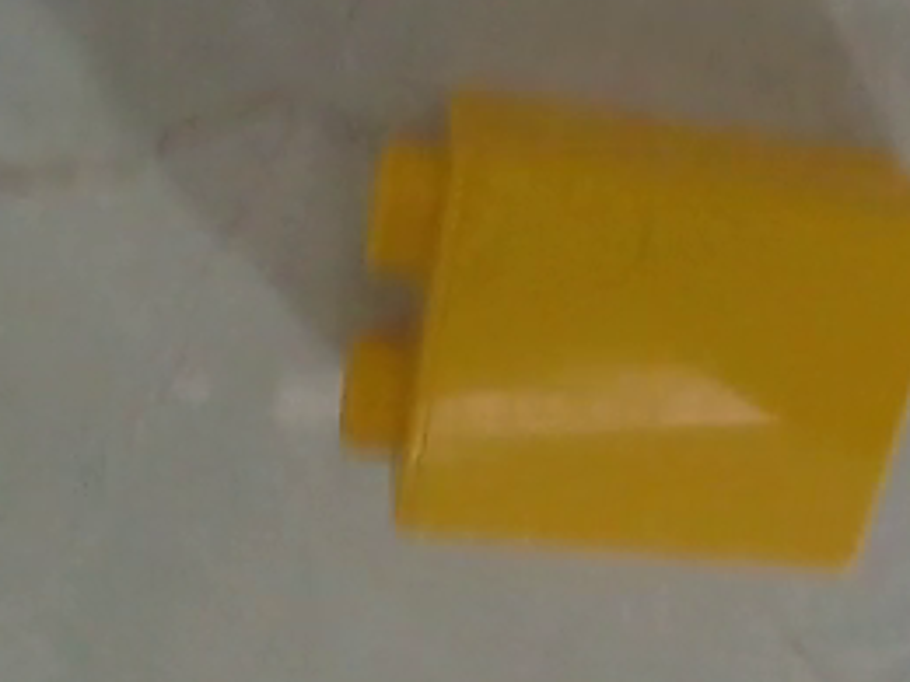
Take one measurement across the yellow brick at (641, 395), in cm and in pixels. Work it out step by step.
True size: about 3.4 cm
Edges: (620, 548), (680, 122)
Size in pixels = sqrt((680 - 620)^2 + (548 - 122)^2) = 430 px
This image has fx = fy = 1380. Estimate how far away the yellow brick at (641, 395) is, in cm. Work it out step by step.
Distance = focal length * true size / size in pixels = 1380 * 3.4 / 430 = 10.9 cm
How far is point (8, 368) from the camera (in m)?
0.111
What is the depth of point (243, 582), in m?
0.124
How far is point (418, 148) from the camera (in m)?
0.100
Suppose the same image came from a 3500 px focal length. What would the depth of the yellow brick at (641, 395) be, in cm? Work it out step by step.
Distance = focal length * true size / size in pixels = 3500 * 3.4 / 430 = 27.7 cm
